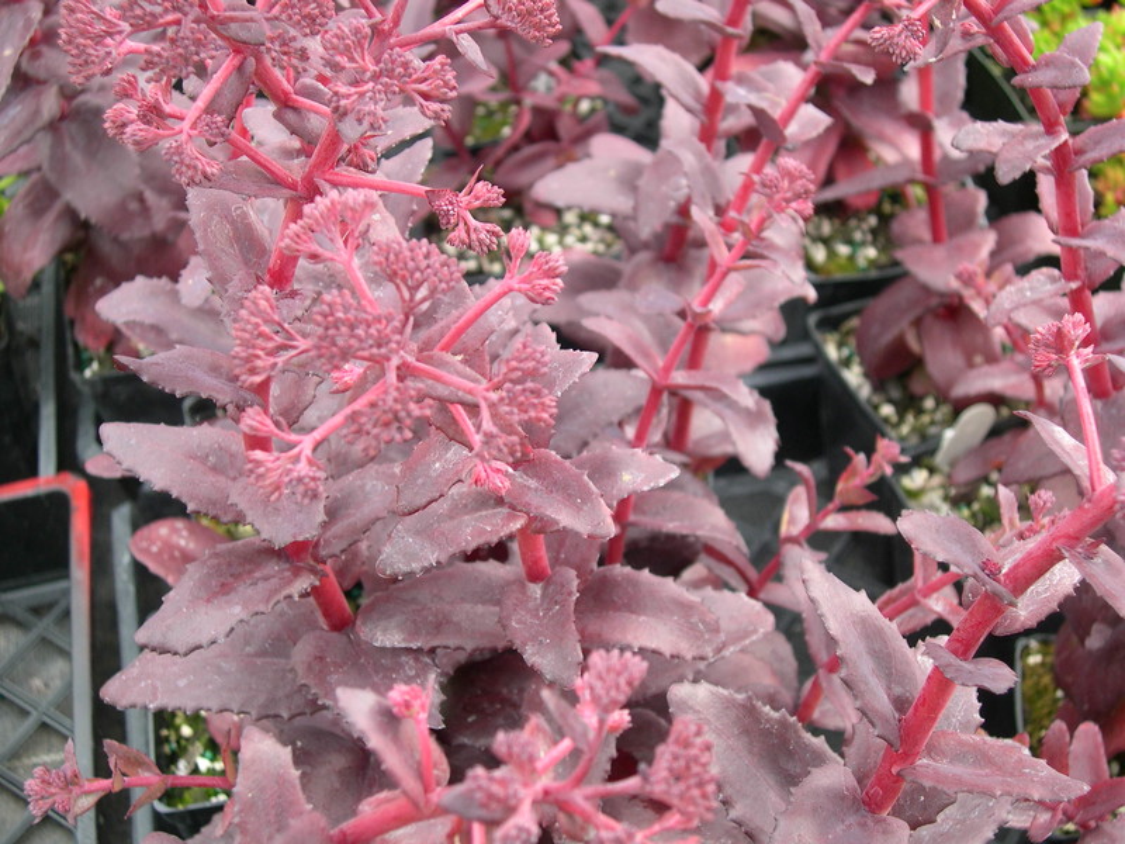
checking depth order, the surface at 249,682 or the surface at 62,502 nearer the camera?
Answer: surface at 249,682
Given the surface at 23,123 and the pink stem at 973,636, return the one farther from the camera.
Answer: surface at 23,123
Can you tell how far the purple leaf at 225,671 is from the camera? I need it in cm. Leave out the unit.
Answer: 49.4
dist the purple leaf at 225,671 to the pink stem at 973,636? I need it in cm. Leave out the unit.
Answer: 21.3
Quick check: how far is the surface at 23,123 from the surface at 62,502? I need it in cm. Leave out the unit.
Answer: 14.5
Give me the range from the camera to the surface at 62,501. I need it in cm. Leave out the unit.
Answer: 65.1
